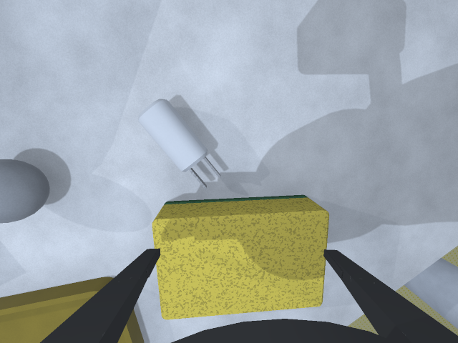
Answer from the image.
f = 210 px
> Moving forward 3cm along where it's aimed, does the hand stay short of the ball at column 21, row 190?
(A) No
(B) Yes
(A) No
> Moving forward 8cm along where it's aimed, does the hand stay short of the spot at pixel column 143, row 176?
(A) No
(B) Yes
(A) No
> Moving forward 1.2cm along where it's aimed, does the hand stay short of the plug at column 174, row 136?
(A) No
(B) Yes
(B) Yes
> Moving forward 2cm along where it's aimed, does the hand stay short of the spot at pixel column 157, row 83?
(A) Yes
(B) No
(A) Yes
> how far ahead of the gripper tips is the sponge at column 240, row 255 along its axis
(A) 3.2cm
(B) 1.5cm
(B) 1.5cm
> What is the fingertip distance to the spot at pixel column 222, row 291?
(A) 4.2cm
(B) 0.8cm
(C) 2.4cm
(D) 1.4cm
(A) 4.2cm
